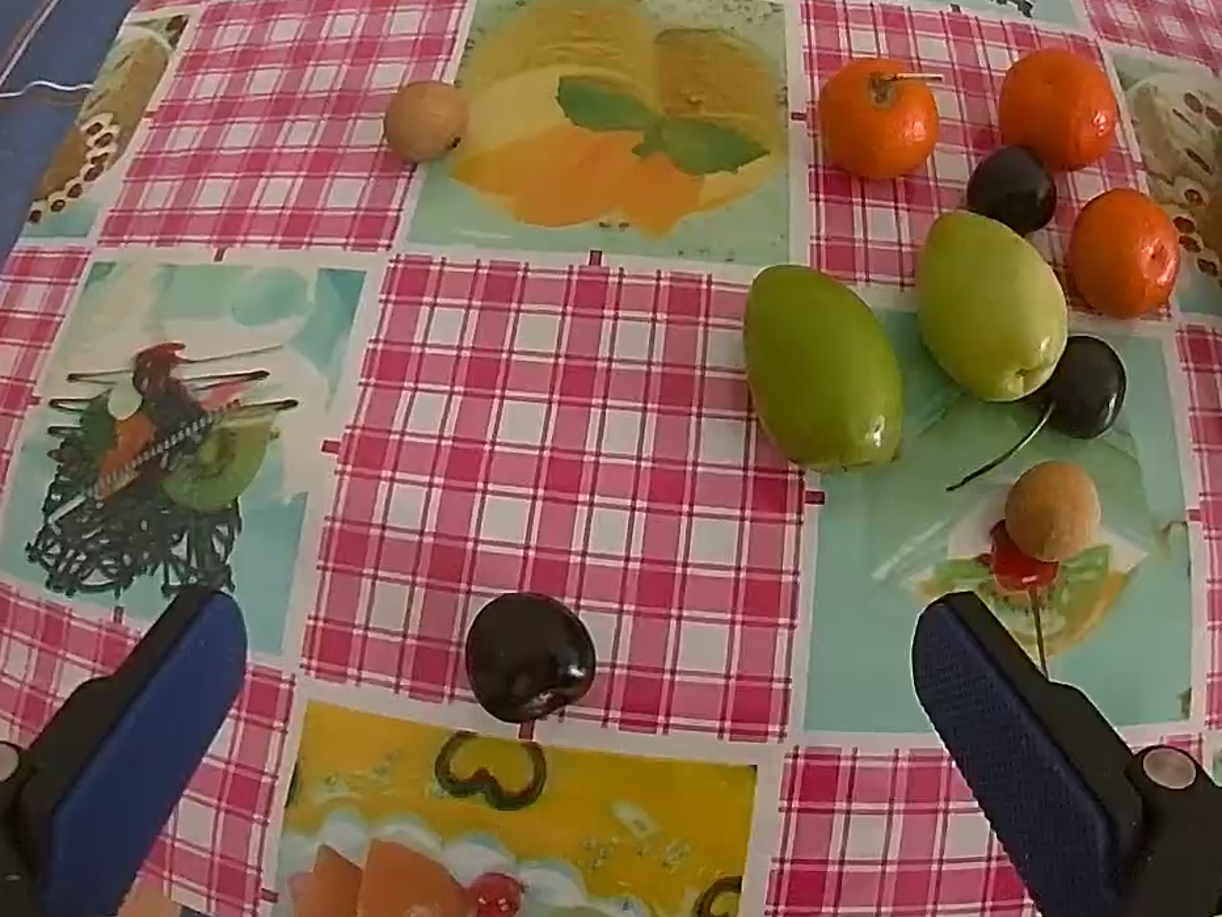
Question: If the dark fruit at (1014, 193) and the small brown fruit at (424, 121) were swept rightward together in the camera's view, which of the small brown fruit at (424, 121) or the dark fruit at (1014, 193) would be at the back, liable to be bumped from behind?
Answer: the small brown fruit

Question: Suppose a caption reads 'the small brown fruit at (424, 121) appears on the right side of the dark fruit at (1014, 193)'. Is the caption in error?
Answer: yes

